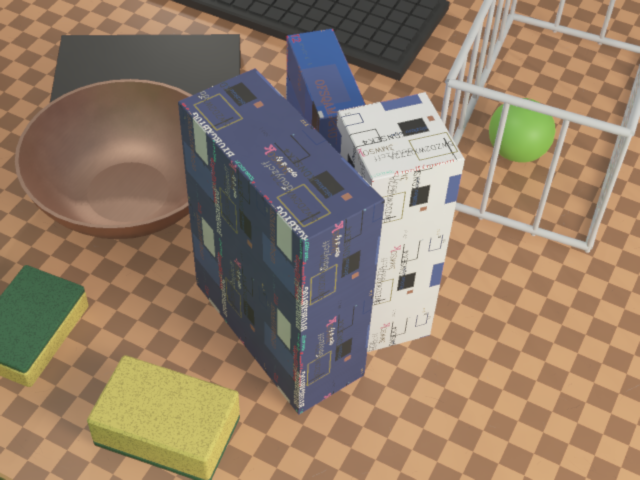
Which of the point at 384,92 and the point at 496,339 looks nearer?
the point at 496,339

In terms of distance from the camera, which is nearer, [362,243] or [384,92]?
[362,243]

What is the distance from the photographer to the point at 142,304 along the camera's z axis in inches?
33.61

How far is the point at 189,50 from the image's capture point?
101.8 cm

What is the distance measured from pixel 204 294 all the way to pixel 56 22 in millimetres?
392

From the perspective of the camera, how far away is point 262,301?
74.4 cm

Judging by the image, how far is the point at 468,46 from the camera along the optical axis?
2.790 ft

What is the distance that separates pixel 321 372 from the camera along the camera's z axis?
76.6cm

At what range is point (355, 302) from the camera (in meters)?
0.725

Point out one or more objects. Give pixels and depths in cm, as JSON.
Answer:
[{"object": "bowl", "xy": [107, 159], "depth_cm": 94.9}, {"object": "box", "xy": [414, 207], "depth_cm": 70.6}]

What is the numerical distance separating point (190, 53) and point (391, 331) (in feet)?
1.217

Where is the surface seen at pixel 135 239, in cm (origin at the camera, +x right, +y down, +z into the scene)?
(-16.0, 0.0, 89.7)

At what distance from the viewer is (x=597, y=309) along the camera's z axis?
0.864 m

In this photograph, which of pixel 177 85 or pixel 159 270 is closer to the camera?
pixel 159 270

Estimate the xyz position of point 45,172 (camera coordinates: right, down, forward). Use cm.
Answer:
(-24.1, -5.9, 91.0)

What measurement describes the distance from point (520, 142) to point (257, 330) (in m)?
0.313

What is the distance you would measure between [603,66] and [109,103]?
49.8 centimetres

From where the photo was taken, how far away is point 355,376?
2.647 feet
